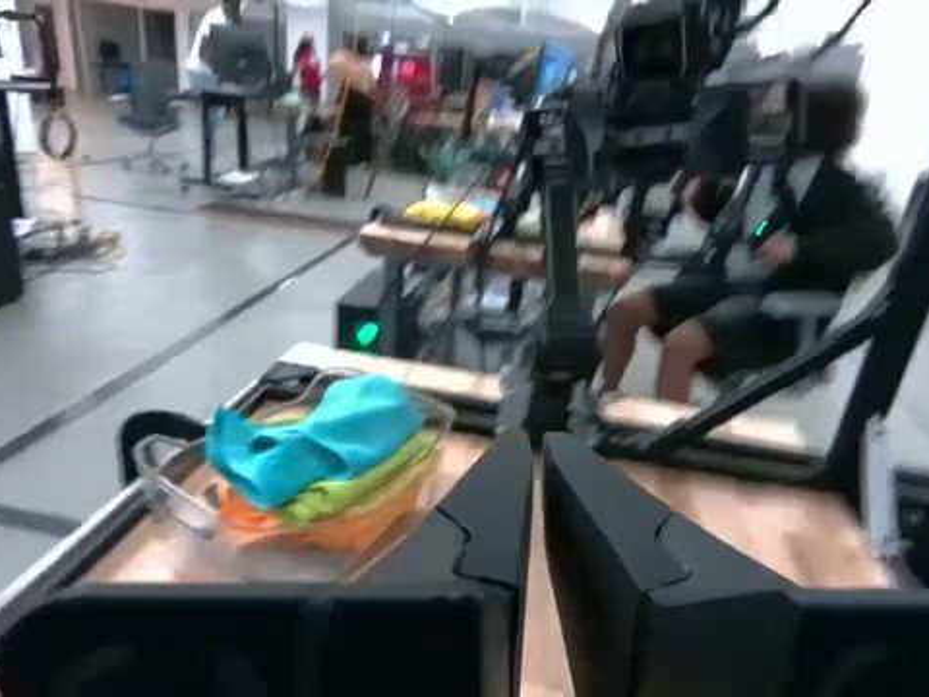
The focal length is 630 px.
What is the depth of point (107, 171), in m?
5.571
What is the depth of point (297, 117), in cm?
555.0
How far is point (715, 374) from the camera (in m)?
1.851
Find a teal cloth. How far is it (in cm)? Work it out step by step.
Pixel: (271, 457)
Edge pixels: (215, 467), (422, 416)
Size in pixels = √((422 - 215)² + (467 - 416)²) = 213 px
Real size ≈ 18.6 cm
Depth = focal length · real size / size in pixels = 630 · 18.6 / 213 = 55.0 cm
